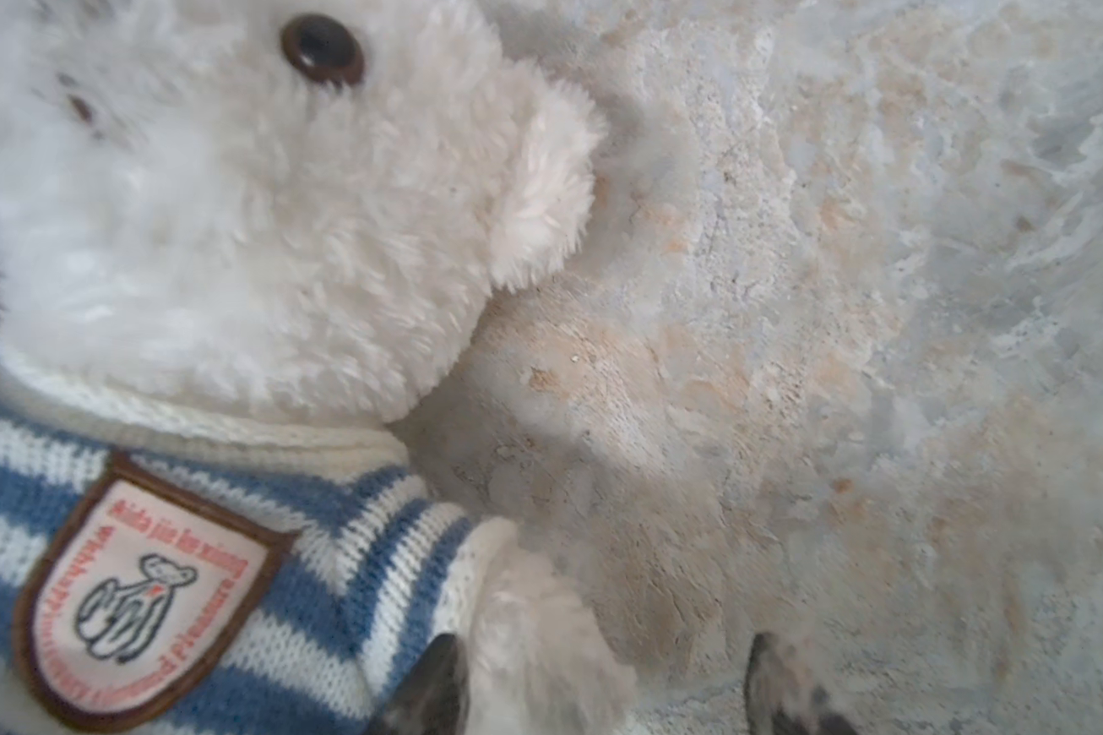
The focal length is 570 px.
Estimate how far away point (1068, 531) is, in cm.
15.1
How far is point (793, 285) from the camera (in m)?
0.177
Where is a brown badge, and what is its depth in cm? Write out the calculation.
Position in the image: (149, 579)
Opposite edges: (51, 543), (221, 656)
Apparent span = sqrt((221 - 51)**2 + (656 - 543)**2) = 204 px
Actual span ~ 3.3 cm
Distance from the camera = focal length * actual span / apparent span = 570 * 3.3 / 204 = 9.2 cm
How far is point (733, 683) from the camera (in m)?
0.153
